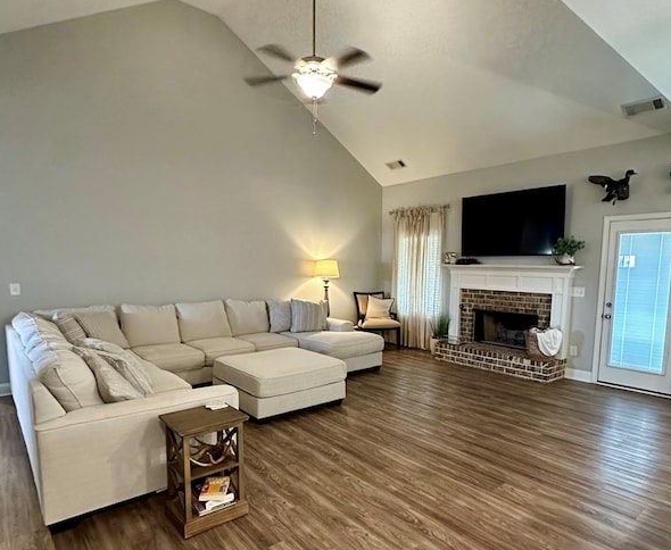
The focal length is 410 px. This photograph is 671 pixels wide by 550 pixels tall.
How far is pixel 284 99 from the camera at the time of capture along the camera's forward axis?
20.0 feet

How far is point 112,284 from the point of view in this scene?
4.77 meters

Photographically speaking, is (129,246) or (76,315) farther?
(129,246)

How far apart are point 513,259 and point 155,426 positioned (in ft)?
16.4

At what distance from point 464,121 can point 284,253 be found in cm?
312

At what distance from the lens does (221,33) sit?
543 cm

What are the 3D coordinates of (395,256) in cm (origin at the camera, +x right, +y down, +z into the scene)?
(106, -33, 720)

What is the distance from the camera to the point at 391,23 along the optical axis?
442 centimetres

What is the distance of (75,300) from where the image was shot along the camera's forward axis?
4.55 meters

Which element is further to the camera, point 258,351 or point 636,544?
point 258,351

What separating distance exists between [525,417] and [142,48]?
5.81 m

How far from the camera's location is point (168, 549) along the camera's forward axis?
202 centimetres

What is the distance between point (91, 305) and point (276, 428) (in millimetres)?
2703

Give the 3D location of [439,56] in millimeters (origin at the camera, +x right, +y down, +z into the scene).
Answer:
(1170, -2456, 4552)

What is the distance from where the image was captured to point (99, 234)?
467 centimetres

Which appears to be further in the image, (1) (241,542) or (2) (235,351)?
(2) (235,351)

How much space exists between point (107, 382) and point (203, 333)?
2640 mm

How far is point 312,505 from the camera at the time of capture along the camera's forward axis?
7.92 feet

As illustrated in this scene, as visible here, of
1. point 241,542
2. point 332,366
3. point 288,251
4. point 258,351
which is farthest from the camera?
point 288,251

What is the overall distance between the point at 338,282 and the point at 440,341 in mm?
1962

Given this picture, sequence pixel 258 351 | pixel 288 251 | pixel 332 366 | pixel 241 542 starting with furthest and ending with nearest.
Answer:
pixel 288 251
pixel 258 351
pixel 332 366
pixel 241 542

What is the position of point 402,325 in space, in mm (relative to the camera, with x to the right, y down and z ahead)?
(1160, 882, 7051)

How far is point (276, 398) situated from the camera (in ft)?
11.9
